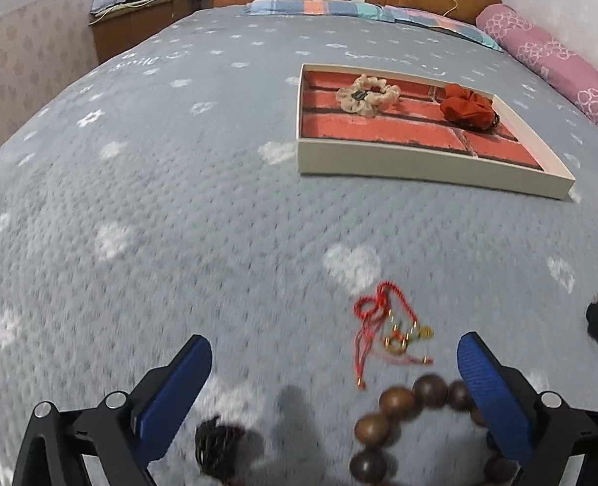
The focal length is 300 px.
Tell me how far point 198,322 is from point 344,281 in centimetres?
9.7

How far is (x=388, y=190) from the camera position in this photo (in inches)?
10.07

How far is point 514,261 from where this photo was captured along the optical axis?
0.677 feet

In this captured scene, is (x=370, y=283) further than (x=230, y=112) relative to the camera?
No

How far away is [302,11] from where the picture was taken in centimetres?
108.1

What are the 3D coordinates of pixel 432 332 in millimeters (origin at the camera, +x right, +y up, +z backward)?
(82, -56, -170)

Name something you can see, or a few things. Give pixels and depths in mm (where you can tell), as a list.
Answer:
- beige scrunchie (366, 94): 349 mm
- cream tray (432, 164): 250 mm
- brown wooden bead bracelet (424, 455)
- dark tassel (217, 449): 117 mm
- red scrunchie (468, 108): 322 mm

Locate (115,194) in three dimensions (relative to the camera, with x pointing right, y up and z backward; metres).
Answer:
(-0.174, 0.046, -0.247)

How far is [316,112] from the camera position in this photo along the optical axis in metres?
0.348

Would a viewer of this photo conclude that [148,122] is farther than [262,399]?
Yes

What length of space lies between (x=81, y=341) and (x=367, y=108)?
1.227ft

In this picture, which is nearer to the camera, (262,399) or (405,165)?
(262,399)

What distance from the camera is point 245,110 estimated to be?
1.160 ft

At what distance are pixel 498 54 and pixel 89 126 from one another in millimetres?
1545

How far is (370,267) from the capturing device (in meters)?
0.203

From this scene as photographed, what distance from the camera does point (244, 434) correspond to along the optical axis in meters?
0.130

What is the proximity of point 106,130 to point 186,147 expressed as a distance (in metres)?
0.161

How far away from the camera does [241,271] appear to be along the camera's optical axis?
19.9 cm
